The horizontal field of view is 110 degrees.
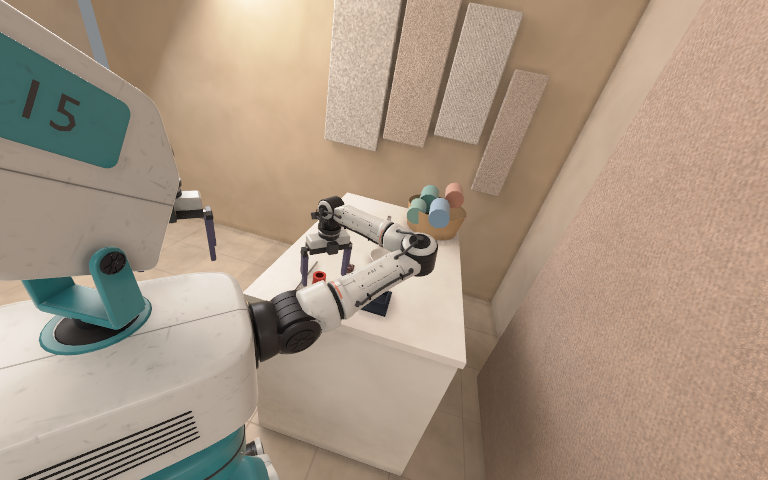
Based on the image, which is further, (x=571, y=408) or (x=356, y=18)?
(x=356, y=18)

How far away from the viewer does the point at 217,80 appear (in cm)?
201.8

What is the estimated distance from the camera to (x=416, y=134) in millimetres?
1844

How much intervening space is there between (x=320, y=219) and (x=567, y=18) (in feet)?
5.81

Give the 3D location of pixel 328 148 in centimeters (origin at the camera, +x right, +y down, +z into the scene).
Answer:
(-42.6, -70.2, 208.0)

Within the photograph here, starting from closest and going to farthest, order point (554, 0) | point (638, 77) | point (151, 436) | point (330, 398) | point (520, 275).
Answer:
point (151, 436) → point (330, 398) → point (638, 77) → point (554, 0) → point (520, 275)

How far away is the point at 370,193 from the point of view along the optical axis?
2.18 meters

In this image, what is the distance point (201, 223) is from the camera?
2618 mm

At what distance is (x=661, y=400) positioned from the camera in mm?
596

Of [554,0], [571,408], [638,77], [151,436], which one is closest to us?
[151,436]

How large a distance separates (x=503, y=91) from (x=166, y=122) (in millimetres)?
2631

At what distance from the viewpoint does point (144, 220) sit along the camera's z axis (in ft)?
1.11

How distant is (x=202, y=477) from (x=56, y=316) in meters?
0.32

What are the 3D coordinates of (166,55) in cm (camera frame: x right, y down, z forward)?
(-161.5, -137.0, 201.2)

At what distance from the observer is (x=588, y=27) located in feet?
4.80

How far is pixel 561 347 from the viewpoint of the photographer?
97.2 cm

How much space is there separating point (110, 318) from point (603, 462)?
1.06m

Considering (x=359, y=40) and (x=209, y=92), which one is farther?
(x=209, y=92)

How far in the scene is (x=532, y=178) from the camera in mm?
1874

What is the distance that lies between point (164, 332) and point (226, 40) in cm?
228.8

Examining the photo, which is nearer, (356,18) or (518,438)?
(518,438)

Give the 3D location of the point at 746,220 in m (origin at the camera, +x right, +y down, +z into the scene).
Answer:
(0.713, -0.038, 0.533)

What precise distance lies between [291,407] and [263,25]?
2254mm
